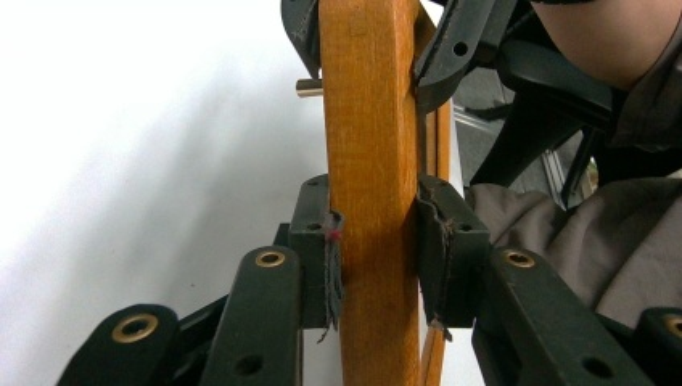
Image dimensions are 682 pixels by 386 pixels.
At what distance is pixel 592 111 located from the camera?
42.8 cm

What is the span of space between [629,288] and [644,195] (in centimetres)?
12.9

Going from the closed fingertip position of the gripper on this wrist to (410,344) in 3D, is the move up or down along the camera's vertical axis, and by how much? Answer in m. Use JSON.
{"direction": "down", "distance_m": 0.035}

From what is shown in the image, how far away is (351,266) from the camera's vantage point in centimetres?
8.9

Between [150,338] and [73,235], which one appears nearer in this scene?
[150,338]

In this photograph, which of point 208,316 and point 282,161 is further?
point 282,161

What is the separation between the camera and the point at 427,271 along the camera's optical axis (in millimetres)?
85

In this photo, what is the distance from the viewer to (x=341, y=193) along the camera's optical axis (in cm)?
8.9

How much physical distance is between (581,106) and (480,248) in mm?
460

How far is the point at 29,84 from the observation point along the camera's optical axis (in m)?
0.238

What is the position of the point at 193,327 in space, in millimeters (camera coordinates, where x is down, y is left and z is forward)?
(25, 27, 64)

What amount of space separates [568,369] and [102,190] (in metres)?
0.246

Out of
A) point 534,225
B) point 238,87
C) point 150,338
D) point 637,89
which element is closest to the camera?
point 150,338

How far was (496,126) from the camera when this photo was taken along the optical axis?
1527 mm

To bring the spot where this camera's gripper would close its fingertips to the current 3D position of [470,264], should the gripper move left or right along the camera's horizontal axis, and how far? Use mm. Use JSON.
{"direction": "right", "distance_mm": 18}

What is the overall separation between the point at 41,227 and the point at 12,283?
0.032 metres

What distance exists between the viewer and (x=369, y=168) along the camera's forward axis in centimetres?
8.8

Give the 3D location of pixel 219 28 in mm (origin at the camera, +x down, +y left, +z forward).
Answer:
(-155, 114, 326)

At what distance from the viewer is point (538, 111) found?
1.588 ft

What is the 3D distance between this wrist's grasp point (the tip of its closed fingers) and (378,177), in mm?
29

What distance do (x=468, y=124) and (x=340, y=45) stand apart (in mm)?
1509

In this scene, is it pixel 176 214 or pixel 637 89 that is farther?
pixel 637 89

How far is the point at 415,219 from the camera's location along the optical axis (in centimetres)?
9.4

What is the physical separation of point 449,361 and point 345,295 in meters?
0.165

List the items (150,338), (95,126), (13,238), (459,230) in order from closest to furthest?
1. (150,338)
2. (459,230)
3. (13,238)
4. (95,126)

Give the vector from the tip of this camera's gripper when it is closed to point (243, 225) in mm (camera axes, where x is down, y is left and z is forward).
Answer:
(14, 73, 115)

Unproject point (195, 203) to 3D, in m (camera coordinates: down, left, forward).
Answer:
(0.007, 0.095, 0.227)
